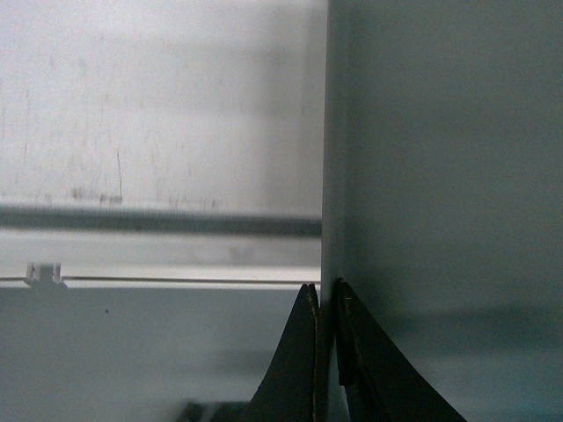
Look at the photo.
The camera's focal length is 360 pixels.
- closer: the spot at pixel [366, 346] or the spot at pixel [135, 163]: the spot at pixel [366, 346]
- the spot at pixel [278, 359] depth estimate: 7.0 cm
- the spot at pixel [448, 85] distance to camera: 12.1 cm
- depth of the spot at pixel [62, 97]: 12.9 cm
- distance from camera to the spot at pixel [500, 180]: 11.7 cm
